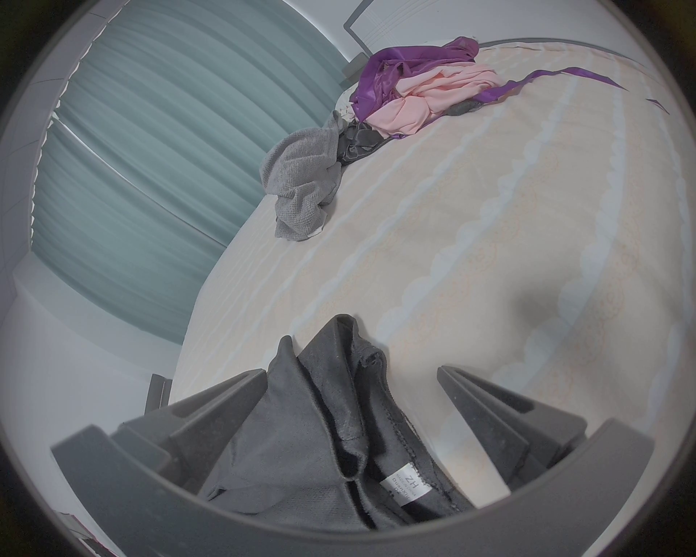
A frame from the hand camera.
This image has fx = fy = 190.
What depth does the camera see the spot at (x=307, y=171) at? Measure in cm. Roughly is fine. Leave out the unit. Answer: 27
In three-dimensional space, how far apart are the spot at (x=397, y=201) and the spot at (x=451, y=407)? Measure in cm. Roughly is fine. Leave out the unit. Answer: 18
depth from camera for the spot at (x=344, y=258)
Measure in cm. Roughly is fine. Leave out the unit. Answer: 20
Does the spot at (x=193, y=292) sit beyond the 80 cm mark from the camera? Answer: Yep
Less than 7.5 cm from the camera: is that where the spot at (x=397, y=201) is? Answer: Nope
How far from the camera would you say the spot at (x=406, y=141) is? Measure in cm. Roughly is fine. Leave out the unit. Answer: 24
